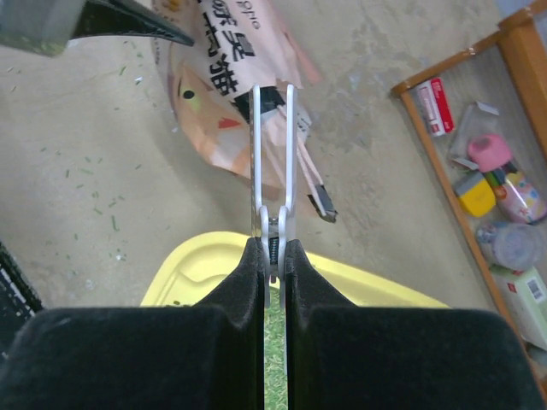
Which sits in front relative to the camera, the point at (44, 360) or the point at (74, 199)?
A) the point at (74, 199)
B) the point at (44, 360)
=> B
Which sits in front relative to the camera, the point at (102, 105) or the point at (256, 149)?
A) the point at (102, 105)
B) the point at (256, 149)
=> B
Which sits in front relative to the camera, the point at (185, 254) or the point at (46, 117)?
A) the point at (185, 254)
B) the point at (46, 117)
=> A
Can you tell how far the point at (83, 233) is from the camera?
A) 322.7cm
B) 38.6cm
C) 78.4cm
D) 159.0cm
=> B
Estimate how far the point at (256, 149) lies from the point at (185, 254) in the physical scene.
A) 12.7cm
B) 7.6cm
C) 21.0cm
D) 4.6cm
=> C
